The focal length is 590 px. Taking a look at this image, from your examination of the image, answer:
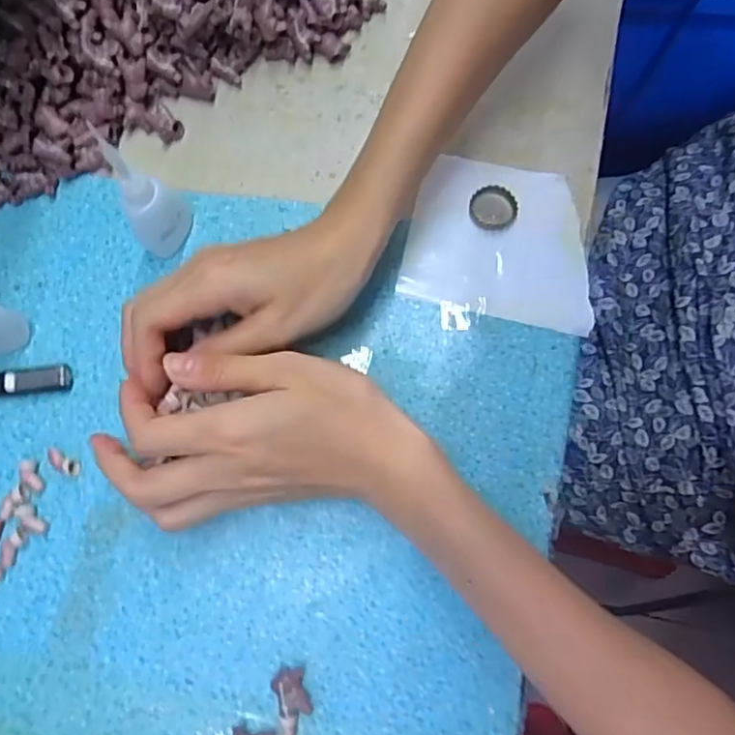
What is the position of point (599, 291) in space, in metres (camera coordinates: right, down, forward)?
(0.199, -0.065, 0.508)

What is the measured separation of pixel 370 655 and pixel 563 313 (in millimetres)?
216

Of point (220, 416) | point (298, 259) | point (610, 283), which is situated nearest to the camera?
point (220, 416)

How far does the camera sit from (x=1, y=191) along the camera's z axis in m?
0.361

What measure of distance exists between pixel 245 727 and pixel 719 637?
0.930 m

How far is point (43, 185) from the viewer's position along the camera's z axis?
0.365 meters

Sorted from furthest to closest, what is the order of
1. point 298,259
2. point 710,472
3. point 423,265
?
point 710,472, point 423,265, point 298,259

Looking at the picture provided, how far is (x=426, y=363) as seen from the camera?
1.121 ft

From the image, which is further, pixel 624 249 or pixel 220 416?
pixel 624 249

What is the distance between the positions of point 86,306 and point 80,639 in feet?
0.609

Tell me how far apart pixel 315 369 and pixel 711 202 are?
0.413 metres

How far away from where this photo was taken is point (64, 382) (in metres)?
0.334

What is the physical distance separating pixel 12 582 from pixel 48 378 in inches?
4.34

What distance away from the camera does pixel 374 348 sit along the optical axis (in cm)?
34.6

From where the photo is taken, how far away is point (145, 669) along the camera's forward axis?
30.6 cm

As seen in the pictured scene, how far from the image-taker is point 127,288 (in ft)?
1.171

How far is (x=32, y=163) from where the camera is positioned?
36.1 centimetres

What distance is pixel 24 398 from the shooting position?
33.9 cm

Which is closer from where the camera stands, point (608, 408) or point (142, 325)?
point (142, 325)

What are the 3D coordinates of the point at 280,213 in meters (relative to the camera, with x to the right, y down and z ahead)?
(-0.054, -0.096, 0.366)

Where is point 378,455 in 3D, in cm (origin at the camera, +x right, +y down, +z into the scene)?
(0.5, 4.0, 27.0)

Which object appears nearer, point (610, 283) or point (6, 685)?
point (6, 685)

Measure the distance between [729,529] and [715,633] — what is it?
0.627 meters
